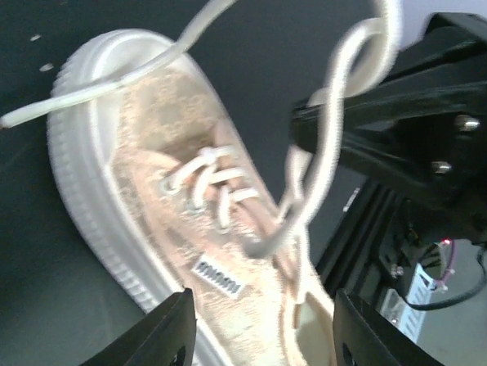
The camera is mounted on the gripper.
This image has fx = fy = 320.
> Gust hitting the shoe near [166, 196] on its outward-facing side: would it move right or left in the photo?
right
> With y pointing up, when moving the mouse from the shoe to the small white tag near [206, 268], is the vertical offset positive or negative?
negative
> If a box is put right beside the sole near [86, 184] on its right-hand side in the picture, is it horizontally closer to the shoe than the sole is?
yes
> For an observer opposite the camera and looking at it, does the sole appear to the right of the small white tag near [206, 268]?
yes
